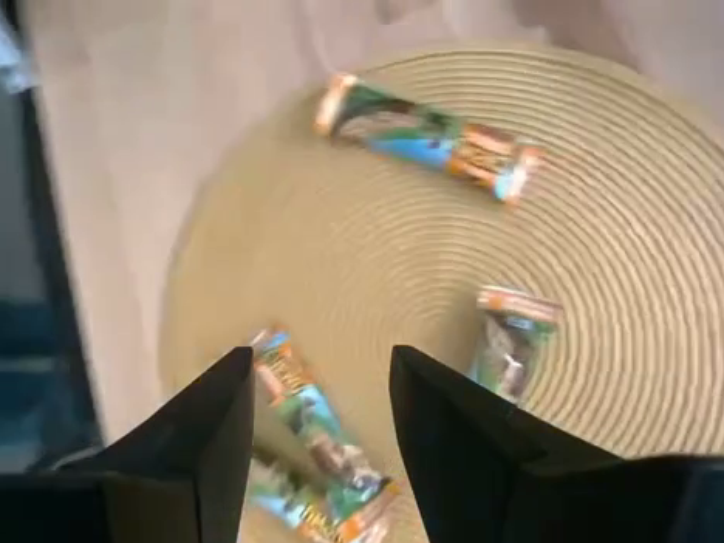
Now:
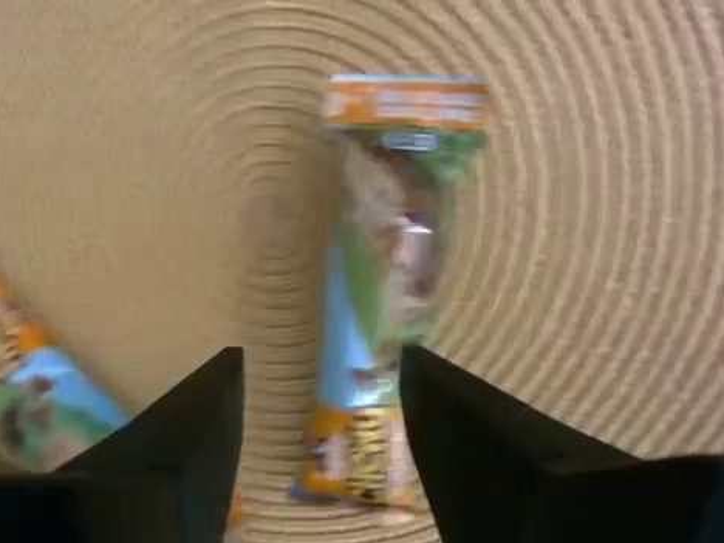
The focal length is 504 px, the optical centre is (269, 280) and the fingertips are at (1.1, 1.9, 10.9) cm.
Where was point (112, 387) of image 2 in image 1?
[337, 411]
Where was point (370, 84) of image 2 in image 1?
[502, 292]
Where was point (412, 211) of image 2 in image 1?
[514, 354]
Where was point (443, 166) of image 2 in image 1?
[534, 337]
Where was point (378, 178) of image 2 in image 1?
[501, 337]
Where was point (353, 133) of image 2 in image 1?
[491, 312]
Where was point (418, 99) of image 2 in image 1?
[525, 304]
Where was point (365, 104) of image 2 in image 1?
[500, 301]
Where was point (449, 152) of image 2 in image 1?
[538, 331]
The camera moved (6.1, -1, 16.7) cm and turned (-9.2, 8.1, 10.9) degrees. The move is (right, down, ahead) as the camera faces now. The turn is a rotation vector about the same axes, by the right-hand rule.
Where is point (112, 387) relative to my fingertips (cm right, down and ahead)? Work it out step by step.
Same point in image 1: (337, 411)
Lens distortion: small
With the camera's turn undone = (337, 411) rotated by (9.2, -8.1, -10.9) degrees = (280, 319)
Disparity in x = 280 − 112 = 168 px
Pixels from centre = 280 − 269 = 11 px
Depth = (focal length × move right − pixels from centre × move ahead) / disparity = (504 × 6.1 − 11 × 16.7) / 168 = (3074.4 − 183.7) / 168 = 2890.7 / 168 = 17.2 cm
Right of the camera = (x − centre x) × depth / focal length = (112 − 269) × 17.2 / 504 = -5.4 cm
Down from the camera = (y − centre y) × depth / focal length = (387 − 280) × 17.2 / 504 = 3.7 cm
Offset = (right, down, depth) − fingertips = (-5.4, 3.7, 17.2) − (1.1, 1.9, 10.9) = (-6.5, 1.8, 6.3) cm
If I closed now, would that point be between the fingertips? no
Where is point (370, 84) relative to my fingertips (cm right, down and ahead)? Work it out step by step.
Same point in image 1: (502, 292)
Lens distortion: small
With the camera's turn undone = (502, 292) rotated by (9.2, -8.1, -10.9) degrees = (414, 176)
Disparity in y = 176 − 84 = 92 px
Pixels from centre = 176 − 280 = -104 px
Depth = (focal length × move down − pixels from centre × move ahead) / disparity = (504 × (-1) − (-104) × 16.7) / 92 = (-504 − (-1736.8)) / 92 = 1232.8 / 92 = 13.4 cm
Right of the camera = (x − centre x) × depth / focal length = (370 − 269) × 13.4 / 504 = 2.7 cm
Down from the camera = (y − centre y) × depth / focal length = (84 − 280) × 13.4 / 504 = -5.2 cm
Offset = (right, down, depth) − fingertips = (2.7, -5.2, 13.4) − (1.1, 1.9, 10.9) = (1.6, -7.1, 2.5) cm
If I closed now, would that point be between the fingertips? no
